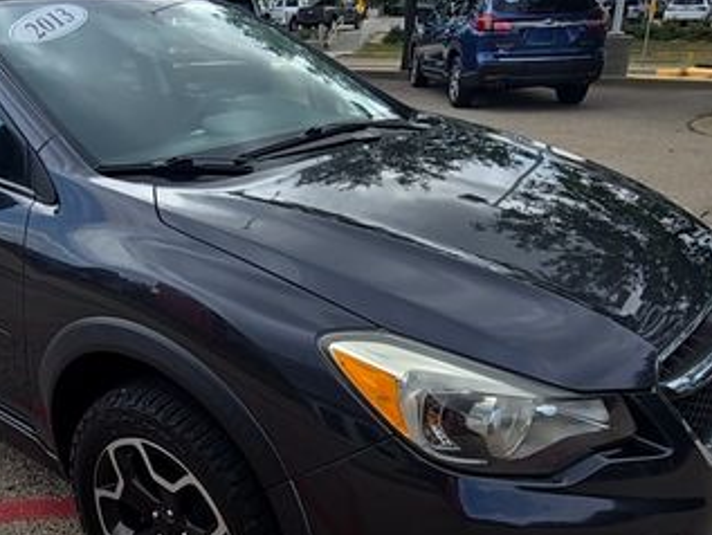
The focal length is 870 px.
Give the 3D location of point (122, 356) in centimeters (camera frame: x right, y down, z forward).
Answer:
(-56, 21, 203)

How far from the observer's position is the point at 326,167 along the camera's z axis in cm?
250

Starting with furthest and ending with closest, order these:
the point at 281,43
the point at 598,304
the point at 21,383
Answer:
the point at 281,43 → the point at 21,383 → the point at 598,304

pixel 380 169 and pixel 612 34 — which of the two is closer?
pixel 380 169

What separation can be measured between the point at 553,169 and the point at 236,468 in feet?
4.91

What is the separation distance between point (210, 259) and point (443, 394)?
1.98ft

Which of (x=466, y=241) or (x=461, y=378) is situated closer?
(x=461, y=378)

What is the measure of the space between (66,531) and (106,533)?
1.82ft

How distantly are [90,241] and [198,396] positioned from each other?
52 centimetres

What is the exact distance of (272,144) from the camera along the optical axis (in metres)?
2.64

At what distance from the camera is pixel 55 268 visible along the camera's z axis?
7.04 ft

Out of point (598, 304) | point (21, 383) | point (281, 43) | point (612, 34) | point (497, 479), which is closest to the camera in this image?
point (497, 479)

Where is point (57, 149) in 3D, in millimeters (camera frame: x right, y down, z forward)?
(-796, -317, 2262)

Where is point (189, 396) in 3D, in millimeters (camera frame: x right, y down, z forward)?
(-376, 292, 1926)

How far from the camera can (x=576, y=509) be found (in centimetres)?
166

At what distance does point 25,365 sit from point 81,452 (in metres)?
0.33

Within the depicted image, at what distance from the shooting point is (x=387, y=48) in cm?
3267

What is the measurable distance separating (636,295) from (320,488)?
33.3 inches

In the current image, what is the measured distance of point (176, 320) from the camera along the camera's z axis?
189 cm

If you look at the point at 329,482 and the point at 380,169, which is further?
the point at 380,169

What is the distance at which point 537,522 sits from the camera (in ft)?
5.36

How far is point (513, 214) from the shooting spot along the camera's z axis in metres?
2.31

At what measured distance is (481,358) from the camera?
170 centimetres
